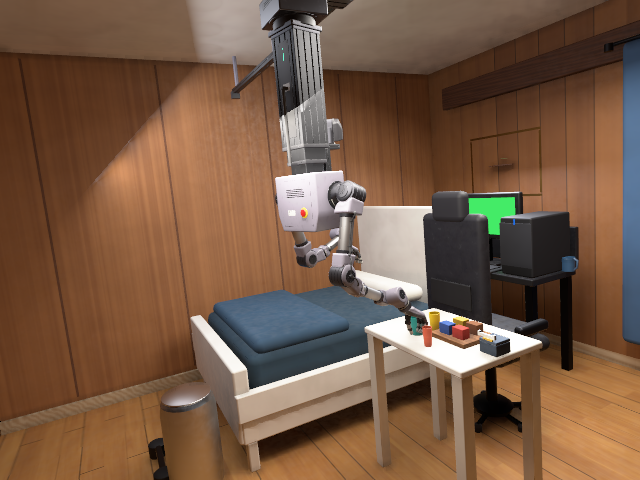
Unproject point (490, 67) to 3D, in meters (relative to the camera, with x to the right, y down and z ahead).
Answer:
(1.596, -1.615, 3.871)

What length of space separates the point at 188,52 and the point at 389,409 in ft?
10.033

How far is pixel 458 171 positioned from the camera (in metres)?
4.392

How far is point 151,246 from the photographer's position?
3408mm

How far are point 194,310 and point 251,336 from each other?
1.285 metres

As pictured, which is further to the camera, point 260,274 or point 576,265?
point 260,274

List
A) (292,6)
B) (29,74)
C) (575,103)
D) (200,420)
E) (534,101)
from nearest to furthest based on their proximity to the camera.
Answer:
1. (292,6)
2. (200,420)
3. (29,74)
4. (575,103)
5. (534,101)

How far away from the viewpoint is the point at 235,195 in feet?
12.133

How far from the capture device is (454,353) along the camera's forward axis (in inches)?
71.11

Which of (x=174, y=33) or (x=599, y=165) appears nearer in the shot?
(x=174, y=33)

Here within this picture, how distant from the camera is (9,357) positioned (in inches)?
118.87

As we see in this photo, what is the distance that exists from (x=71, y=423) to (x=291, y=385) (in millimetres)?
1896

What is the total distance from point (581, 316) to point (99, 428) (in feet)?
12.627

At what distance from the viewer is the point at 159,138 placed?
3.377m

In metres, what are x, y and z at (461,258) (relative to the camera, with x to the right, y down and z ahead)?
(0.806, 0.105, 2.355)

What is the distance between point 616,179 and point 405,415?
2.308 m

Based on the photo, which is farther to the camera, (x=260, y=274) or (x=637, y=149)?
(x=260, y=274)

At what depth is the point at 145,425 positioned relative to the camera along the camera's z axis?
295.7 cm

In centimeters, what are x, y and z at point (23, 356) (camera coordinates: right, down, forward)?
(-219.3, 86.2, 305.8)

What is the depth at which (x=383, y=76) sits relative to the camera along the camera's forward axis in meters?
4.325

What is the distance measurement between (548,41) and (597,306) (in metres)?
2.174

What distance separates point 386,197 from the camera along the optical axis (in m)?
4.452

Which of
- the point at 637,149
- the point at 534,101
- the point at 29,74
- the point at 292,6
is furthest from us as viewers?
the point at 534,101
